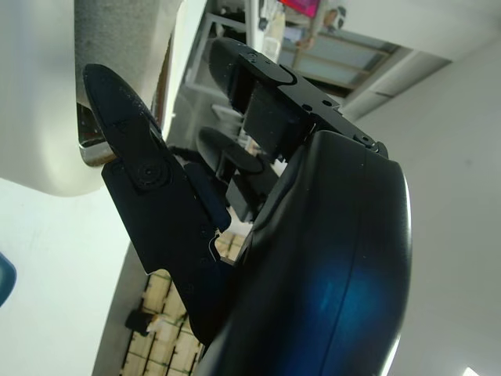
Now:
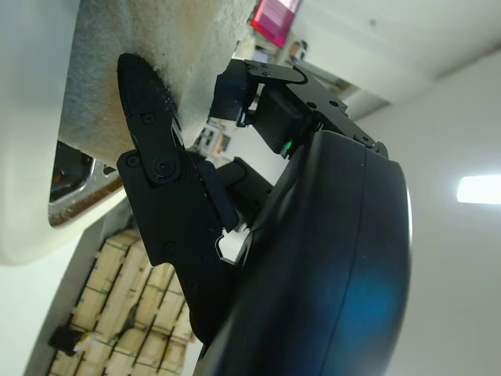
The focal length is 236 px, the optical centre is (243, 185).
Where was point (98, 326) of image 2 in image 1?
[165, 308]
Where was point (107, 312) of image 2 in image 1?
[172, 296]
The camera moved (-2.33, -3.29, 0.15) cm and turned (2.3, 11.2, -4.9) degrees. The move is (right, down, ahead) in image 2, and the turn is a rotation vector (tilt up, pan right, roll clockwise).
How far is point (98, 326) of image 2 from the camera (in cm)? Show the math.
Match in image 1: (165, 308)
Lens distortion: small
With the camera's turn undone = (165, 308) rotated by (-2.3, -11.2, 4.9) degrees = (95, 323)
Shift in x = 95 − 98 = -3 px, too small to triangulate
Depth by eye ≈ 247.2 cm
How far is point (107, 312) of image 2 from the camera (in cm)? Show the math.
Match in image 1: (172, 296)
Lens distortion: small
With the camera's turn undone = (172, 296) rotated by (-2.3, -11.2, 4.9) degrees = (105, 309)
Shift in y = 309 − 312 = -3 px, too small to triangulate
Depth by eye ≈ 249.3 cm
